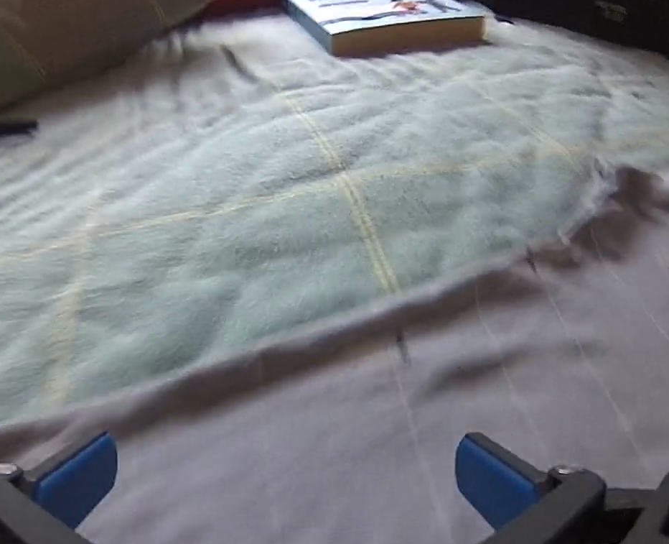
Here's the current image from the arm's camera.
Compute the norm of the vector from point (196, 220) to point (292, 229). (Unit: m) Leave out the unit. -> 0.059
What depth would a depth sensor at the camera report for point (556, 299) in m? Leave out the unit. -> 0.239
How far from the camera would you say point (635, 141) is in m? Leave out the unit. -> 0.370
Depth reading at point (196, 220) in m? Leave out the unit. -> 0.301
What's the distance to point (292, 229) from the camera position in m? Leave out the unit. -> 0.288
